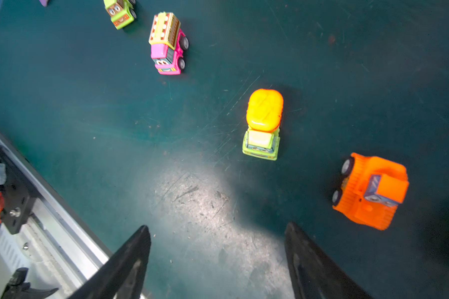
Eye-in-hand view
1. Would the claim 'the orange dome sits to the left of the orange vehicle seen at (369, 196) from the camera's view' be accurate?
Yes
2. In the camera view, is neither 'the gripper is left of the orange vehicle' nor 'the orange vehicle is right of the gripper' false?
Yes
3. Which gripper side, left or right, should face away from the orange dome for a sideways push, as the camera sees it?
Left
